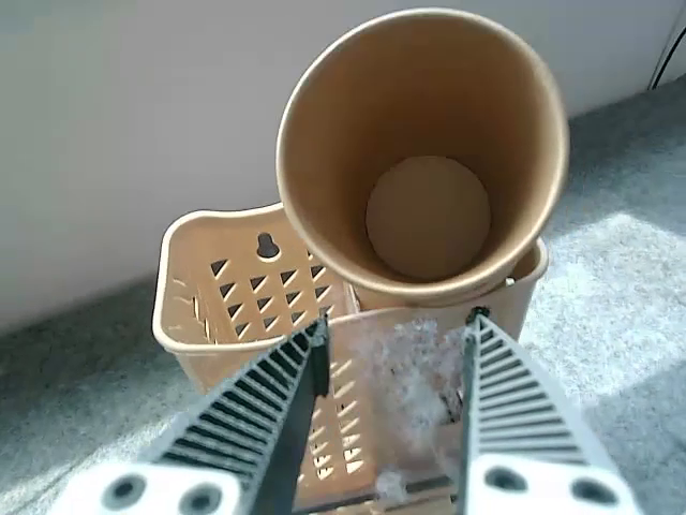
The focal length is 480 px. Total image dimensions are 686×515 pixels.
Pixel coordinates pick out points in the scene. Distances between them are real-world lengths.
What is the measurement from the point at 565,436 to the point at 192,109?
331 mm

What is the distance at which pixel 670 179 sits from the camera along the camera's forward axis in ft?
1.485

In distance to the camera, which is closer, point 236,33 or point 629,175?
point 236,33

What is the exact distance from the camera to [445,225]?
199 millimetres

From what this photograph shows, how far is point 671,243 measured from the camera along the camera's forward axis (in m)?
0.396

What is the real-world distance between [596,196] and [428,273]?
320mm

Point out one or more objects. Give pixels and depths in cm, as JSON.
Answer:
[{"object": "paper cup", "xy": [423, 150], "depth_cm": 19.7}, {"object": "basket", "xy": [214, 279], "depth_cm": 23.1}]

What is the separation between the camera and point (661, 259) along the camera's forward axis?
38.5cm

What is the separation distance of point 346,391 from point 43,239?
11.06 inches

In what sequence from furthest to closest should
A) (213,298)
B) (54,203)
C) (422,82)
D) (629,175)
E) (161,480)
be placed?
(629,175), (54,203), (213,298), (422,82), (161,480)

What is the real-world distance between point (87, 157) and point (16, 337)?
0.162m

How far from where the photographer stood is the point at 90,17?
0.940 feet

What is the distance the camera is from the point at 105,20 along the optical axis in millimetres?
291

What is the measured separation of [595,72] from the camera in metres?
0.516

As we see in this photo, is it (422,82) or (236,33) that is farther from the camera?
(236,33)

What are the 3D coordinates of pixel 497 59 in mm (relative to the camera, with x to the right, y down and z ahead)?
(45, -57, 141)

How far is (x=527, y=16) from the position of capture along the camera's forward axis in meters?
0.431

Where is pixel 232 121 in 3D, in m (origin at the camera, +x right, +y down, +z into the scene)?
(-0.084, -0.103, 0.368)
